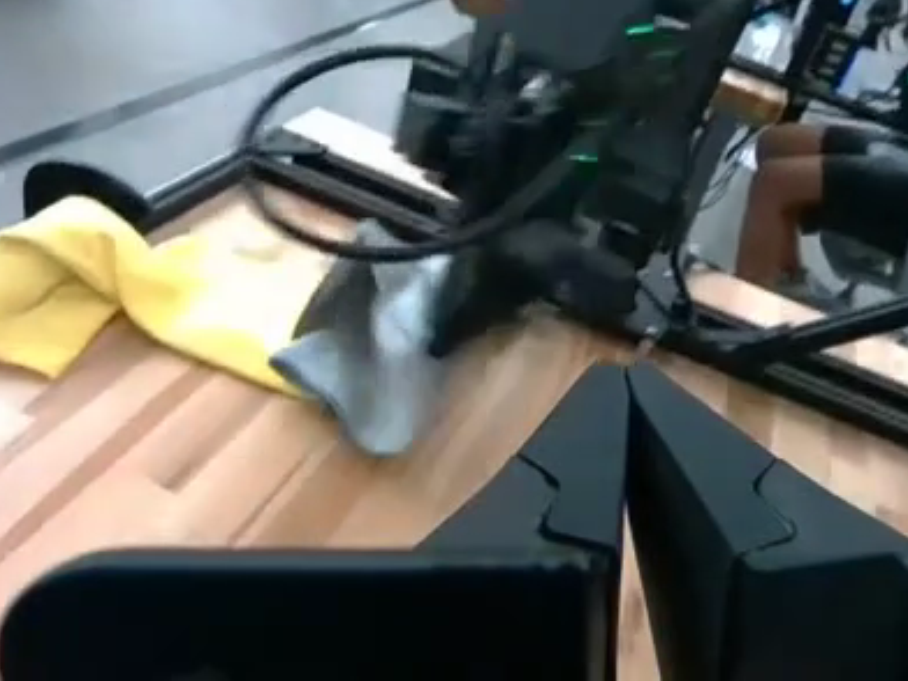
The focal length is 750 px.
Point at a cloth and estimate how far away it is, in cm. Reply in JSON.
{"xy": [357, 364], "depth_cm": 52.6}
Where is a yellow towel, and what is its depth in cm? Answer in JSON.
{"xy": [214, 299], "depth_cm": 55.4}
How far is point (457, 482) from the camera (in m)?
0.50
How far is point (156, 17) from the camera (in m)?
3.01
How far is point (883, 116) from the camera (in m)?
1.72
